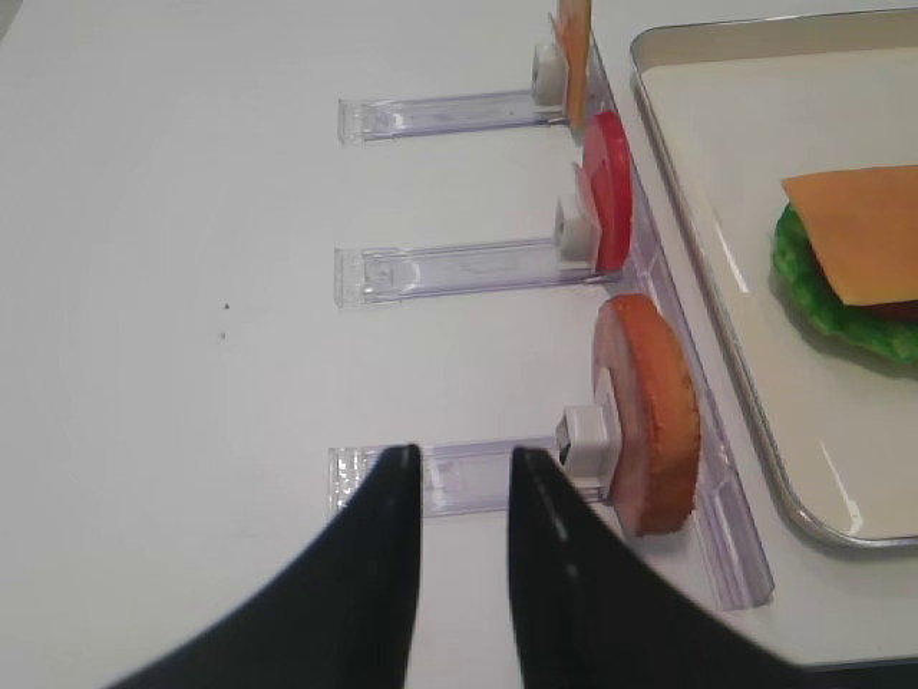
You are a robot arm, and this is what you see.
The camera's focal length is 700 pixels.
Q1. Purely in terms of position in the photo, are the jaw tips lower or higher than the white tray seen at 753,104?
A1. lower

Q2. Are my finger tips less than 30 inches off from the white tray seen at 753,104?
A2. yes

